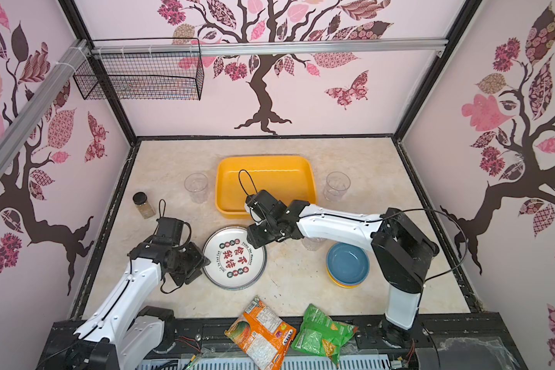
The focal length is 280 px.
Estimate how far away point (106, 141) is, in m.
1.078
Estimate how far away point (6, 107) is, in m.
0.644
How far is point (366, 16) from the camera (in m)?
0.888
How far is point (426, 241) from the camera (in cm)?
51.3
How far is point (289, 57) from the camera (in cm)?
100.9
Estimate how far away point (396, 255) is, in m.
0.473
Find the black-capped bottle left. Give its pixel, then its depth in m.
(145, 209), 0.937 m
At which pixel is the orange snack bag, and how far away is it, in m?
(263, 335), 0.736 m
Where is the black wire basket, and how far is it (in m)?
(164, 77), 0.812 m
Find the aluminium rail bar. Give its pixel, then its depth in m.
(73, 59), 0.829 m
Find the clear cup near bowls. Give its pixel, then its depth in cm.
(312, 244), 88.9 cm
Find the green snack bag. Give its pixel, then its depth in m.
(319, 334), 0.710 m
